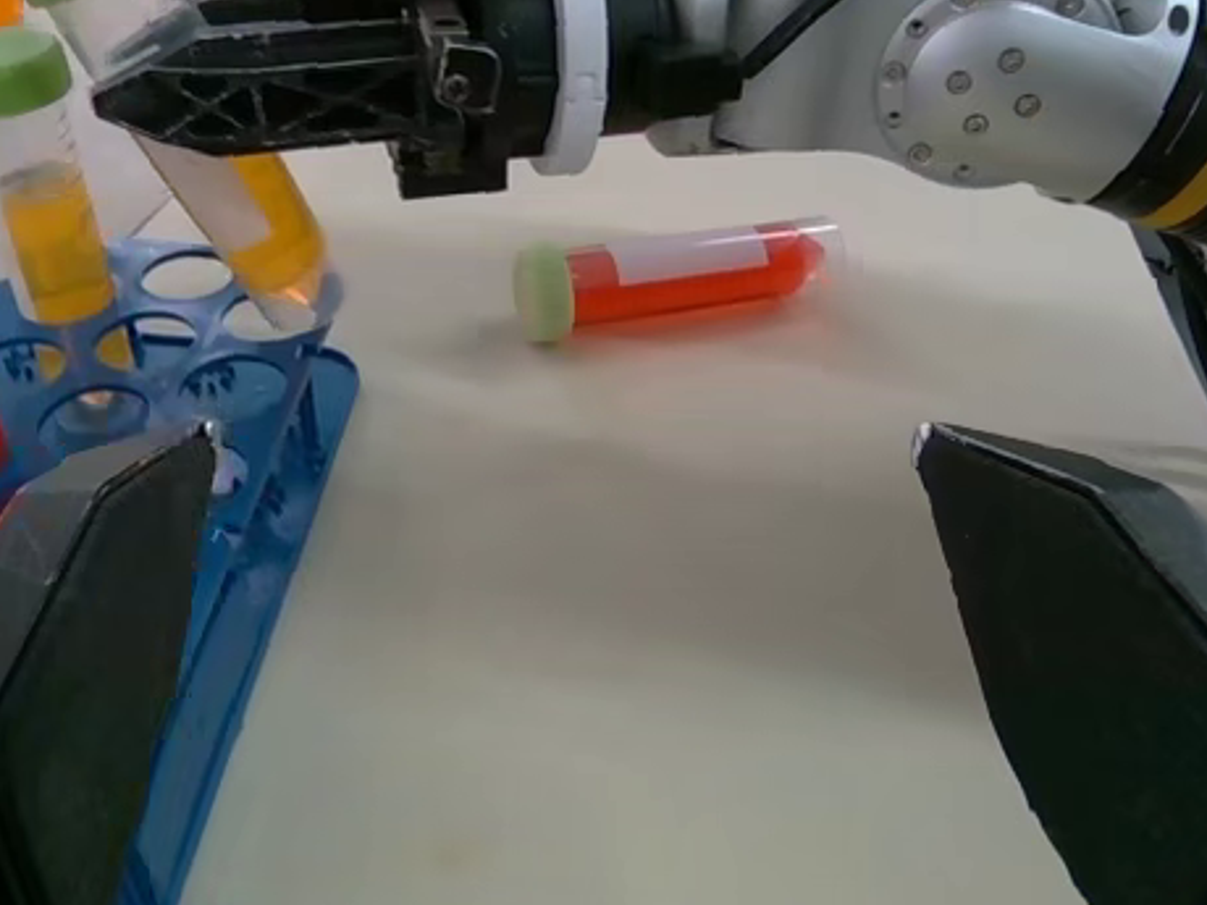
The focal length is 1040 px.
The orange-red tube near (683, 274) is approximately 28 millimeters in width.
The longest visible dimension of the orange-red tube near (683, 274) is 113 millimeters.
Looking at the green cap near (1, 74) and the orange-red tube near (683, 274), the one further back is the orange-red tube.
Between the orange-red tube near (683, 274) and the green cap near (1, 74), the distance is 219 millimeters.
